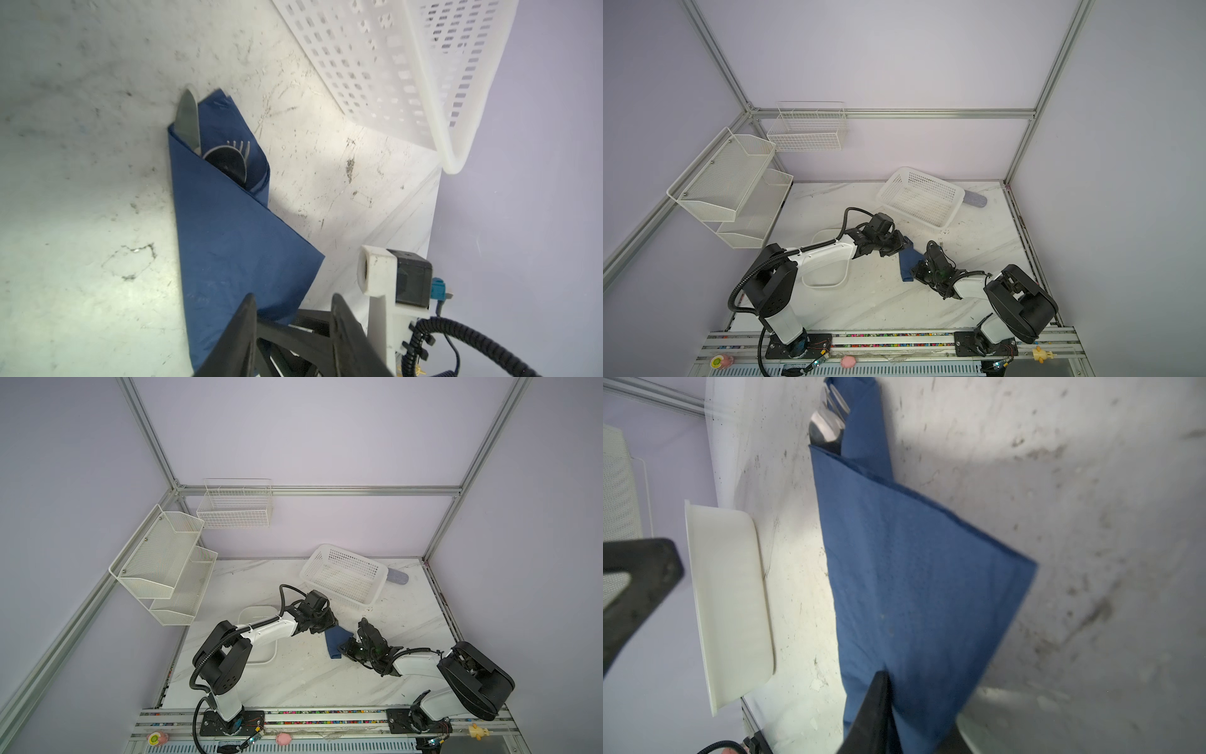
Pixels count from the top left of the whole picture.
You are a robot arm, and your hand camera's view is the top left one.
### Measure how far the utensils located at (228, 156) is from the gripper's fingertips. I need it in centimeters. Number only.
9.8

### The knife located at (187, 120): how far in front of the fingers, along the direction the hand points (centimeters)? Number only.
7.5

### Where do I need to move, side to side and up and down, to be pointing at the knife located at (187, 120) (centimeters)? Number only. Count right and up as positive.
-6.6, 6.2

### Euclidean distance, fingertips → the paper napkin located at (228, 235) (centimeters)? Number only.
8.0

